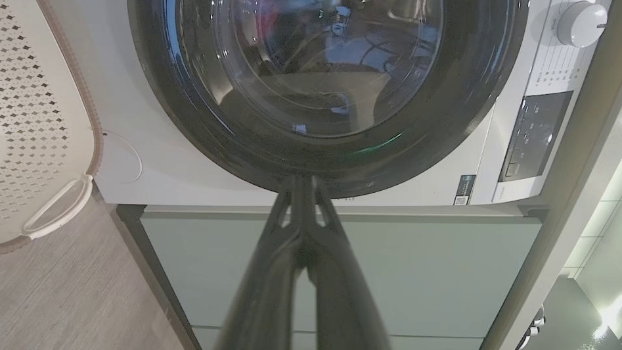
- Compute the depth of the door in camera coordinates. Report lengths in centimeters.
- 46.2cm
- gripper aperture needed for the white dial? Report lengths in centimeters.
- 5.9cm
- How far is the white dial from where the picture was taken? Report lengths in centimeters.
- 39.1cm
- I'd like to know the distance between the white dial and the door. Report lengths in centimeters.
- 52.8cm
